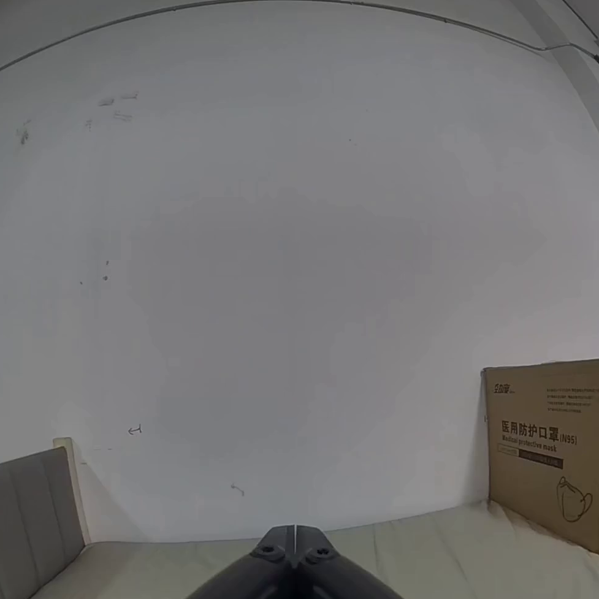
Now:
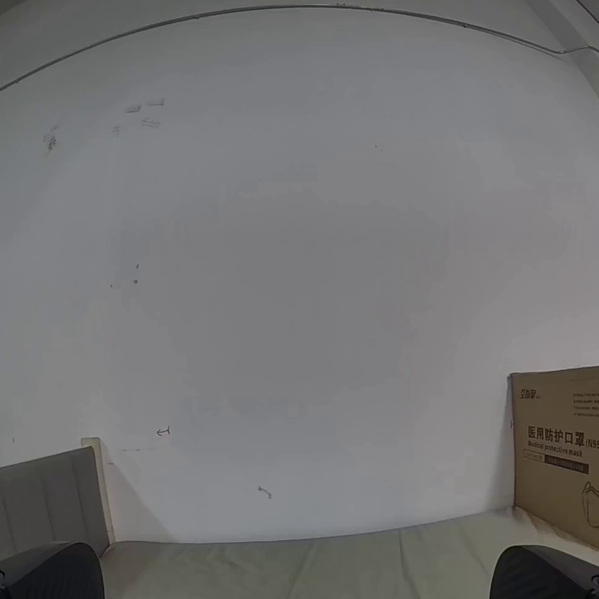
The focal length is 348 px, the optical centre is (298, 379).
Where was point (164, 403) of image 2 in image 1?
[134, 401]
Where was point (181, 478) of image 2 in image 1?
[154, 477]
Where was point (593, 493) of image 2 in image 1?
[567, 488]
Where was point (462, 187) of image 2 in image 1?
[437, 181]
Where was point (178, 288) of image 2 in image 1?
[148, 284]
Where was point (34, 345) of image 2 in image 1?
[5, 344]
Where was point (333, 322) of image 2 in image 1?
[304, 317]
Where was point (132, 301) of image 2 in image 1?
[102, 298]
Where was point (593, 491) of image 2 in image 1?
[567, 485]
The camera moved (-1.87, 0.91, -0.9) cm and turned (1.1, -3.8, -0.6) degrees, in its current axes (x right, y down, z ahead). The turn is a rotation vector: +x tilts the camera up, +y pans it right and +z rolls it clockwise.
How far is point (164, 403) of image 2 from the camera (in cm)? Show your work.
Same point in image 1: (134, 401)
Lens distortion: too large to triangulate
Estimated depth ≈ 114.4 cm
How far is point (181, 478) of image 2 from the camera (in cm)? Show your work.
Same point in image 1: (154, 477)
Lens distortion: too large to triangulate
Estimated depth ≈ 113.0 cm
